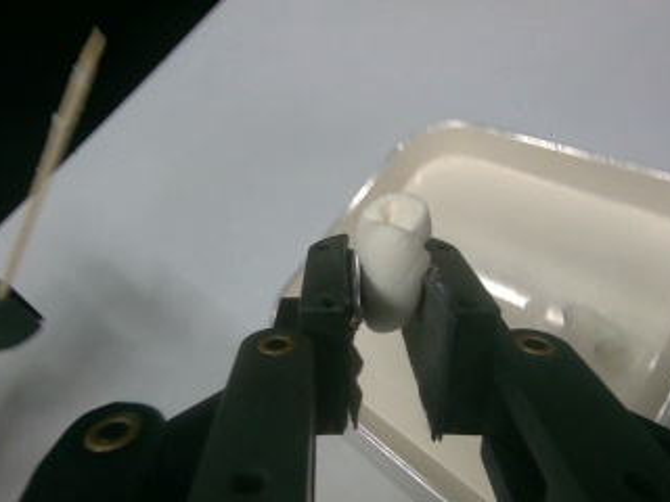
Prompt: Range to the white square tray at (564, 210), in meters?
Response: 0.21

Prompt: Range to the white marshmallow at (390, 260), in meters?
Response: 0.09

Prompt: Range to pixel (231, 404), in meters?
Response: 0.06

